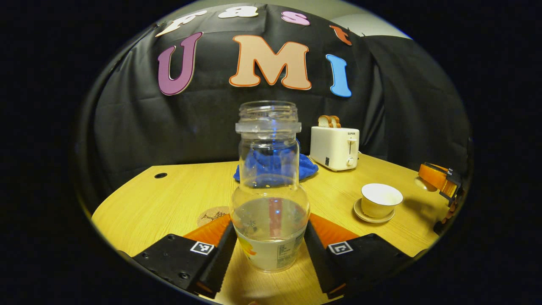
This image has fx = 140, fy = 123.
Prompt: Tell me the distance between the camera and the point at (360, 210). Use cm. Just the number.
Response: 18.3

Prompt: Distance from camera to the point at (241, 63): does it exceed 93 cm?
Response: no

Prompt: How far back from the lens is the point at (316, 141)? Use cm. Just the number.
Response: 51.2

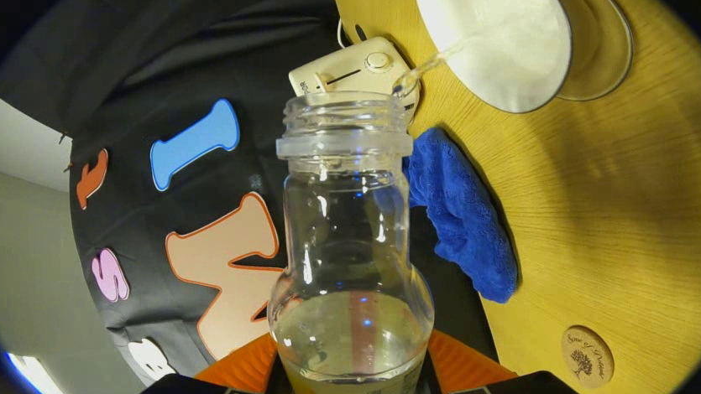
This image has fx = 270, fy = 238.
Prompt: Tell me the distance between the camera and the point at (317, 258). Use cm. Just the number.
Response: 8.5

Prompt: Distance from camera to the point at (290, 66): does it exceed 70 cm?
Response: no

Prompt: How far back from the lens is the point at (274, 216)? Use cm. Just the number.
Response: 49.2

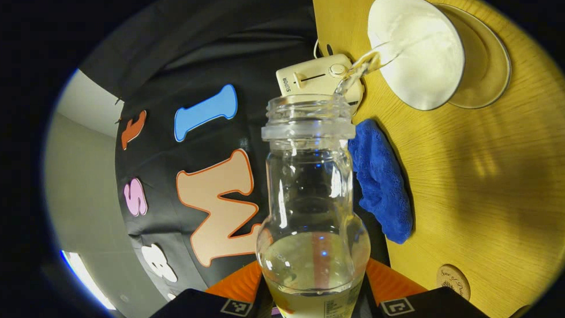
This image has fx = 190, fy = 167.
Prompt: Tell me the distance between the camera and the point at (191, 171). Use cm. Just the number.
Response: 54.6

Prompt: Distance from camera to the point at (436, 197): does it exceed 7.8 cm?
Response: yes

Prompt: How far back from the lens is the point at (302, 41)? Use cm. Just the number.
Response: 45.7

